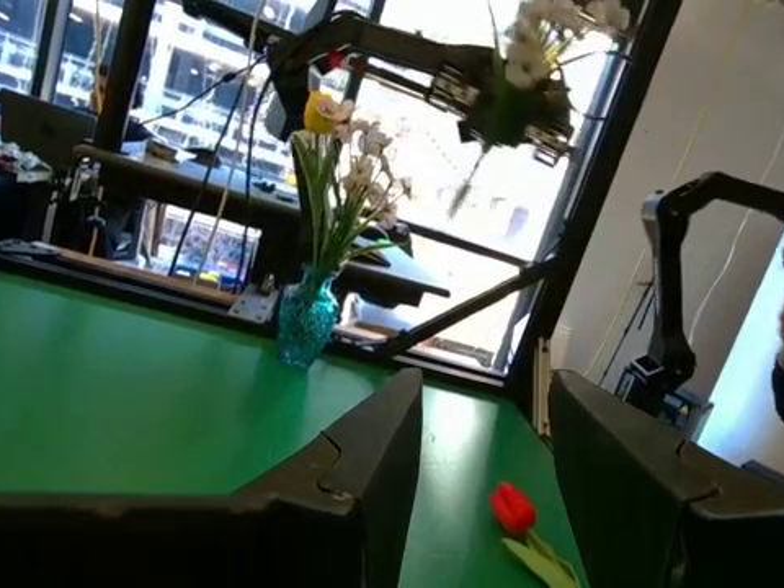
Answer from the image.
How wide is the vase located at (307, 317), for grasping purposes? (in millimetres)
Approximately 79mm
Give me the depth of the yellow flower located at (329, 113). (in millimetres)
Approximately 678mm
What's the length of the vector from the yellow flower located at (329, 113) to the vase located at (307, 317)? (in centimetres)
Approximately 26.9cm
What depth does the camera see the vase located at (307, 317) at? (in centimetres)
Approximately 71.8cm
